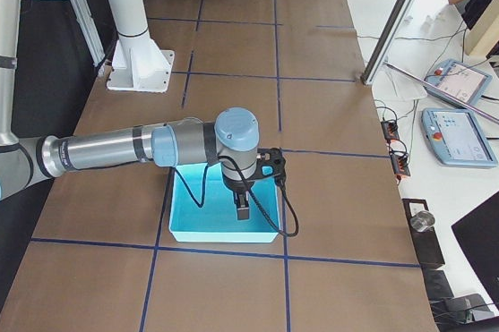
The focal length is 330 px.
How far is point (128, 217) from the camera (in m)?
1.085
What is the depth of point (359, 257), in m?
1.007
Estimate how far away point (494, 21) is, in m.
1.574
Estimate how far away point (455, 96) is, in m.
1.466
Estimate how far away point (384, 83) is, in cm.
159.8
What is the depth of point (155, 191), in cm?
113.8
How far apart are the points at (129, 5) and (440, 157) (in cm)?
133.1
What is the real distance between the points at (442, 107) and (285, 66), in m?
0.718
